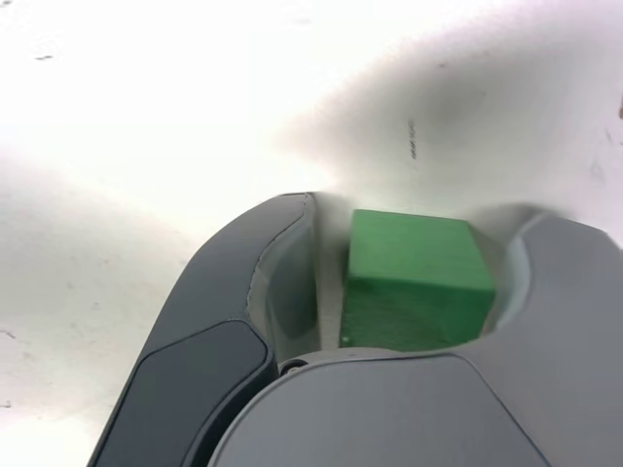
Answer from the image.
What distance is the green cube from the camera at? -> about 0.107 m
